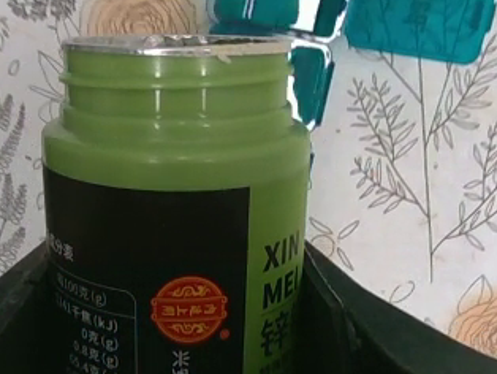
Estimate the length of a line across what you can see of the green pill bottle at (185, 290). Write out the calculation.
Actual size ≈ 4.3 cm
Endpoints: (53, 290), (296, 290)
Size in pixels = 296 − 53 = 243 px
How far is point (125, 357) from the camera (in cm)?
10.2
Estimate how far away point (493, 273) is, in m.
0.220
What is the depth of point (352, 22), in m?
0.186
